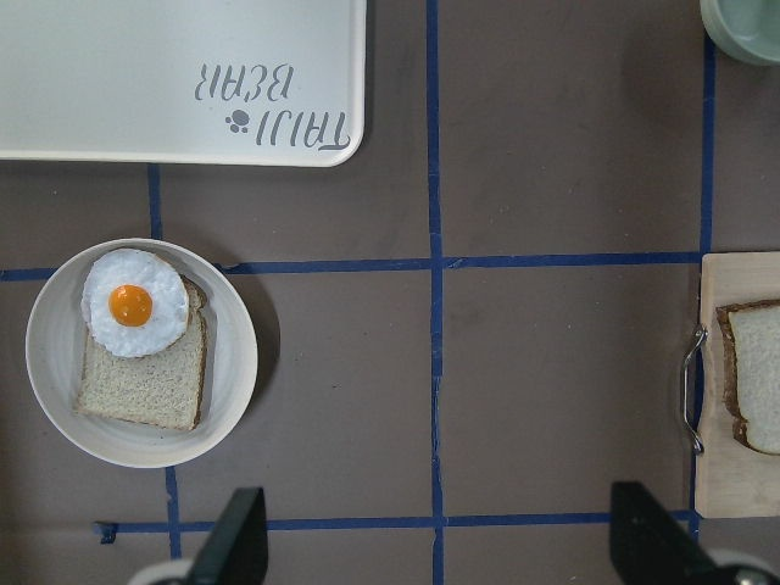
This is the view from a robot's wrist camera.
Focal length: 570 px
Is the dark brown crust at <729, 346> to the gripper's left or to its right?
right

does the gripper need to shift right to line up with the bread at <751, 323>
Yes.

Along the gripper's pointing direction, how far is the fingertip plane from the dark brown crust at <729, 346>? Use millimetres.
322

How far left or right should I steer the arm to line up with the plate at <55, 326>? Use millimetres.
304 to the left

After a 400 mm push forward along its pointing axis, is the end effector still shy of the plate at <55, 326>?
No.

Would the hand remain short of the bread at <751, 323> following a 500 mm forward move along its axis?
No.

